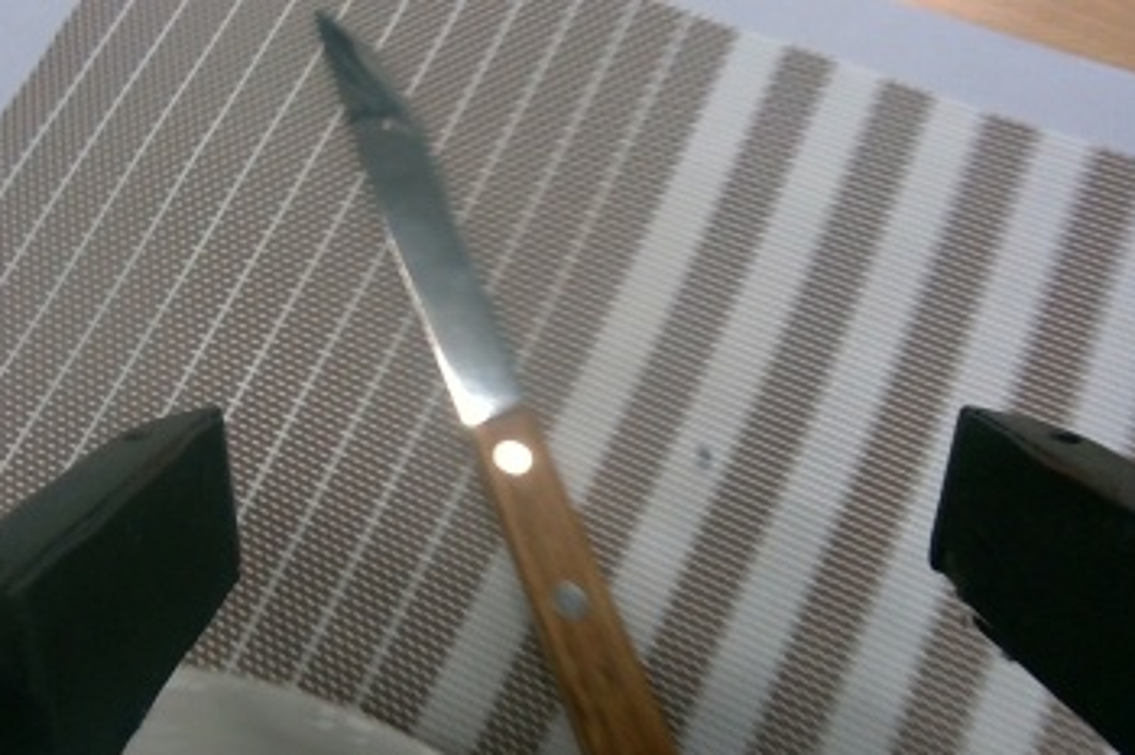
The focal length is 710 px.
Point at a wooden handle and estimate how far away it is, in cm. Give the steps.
Pixel: (591, 659)
Edge pixels: (536, 614), (603, 589)
Span in the image = √((603 - 536)² + (614 - 589)²) = 72 px
Actual span ≈ 1.3 cm
Depth = focal length · actual span / span in the image = 710 · 1.3 / 72 = 12.8 cm
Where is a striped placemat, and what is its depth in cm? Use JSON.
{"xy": [809, 257], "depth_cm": 14.8}
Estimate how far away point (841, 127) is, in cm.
15.4
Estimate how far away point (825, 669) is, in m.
0.13
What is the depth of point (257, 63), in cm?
16.7
